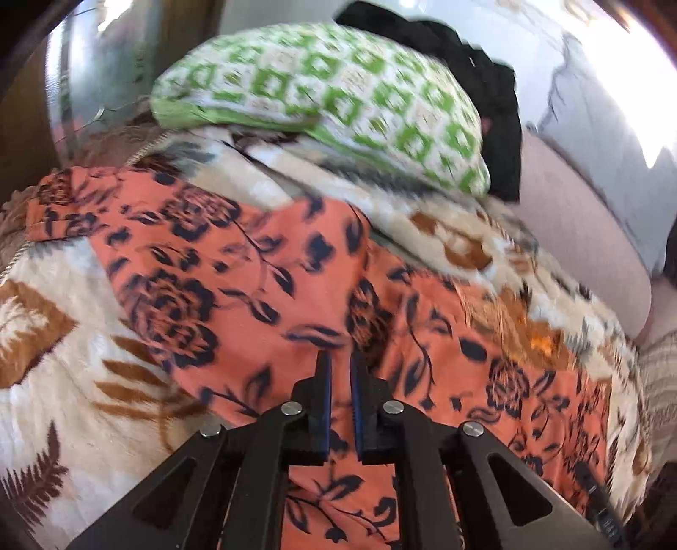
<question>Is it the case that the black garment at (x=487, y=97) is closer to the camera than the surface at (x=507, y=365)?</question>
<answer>Nope</answer>
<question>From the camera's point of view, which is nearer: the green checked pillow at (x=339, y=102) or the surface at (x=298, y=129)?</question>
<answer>green checked pillow at (x=339, y=102)</answer>
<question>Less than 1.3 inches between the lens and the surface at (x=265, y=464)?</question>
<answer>Nope</answer>
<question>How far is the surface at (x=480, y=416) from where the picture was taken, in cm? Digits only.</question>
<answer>16</answer>
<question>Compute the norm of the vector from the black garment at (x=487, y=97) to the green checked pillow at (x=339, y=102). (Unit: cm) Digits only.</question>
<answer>30</answer>
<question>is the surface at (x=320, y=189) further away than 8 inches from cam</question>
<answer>Yep</answer>
